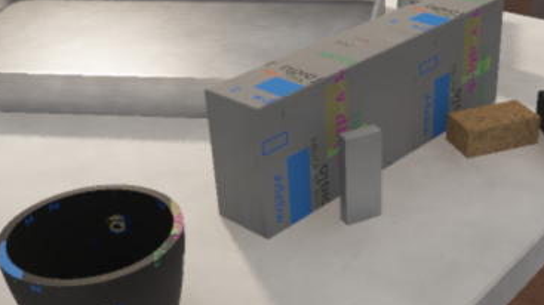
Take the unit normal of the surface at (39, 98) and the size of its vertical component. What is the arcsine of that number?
0 deg
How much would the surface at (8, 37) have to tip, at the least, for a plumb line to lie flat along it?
90 deg
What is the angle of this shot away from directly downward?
62 deg
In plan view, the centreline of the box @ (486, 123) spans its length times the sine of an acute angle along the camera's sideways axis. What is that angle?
75 deg
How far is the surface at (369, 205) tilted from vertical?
0 deg
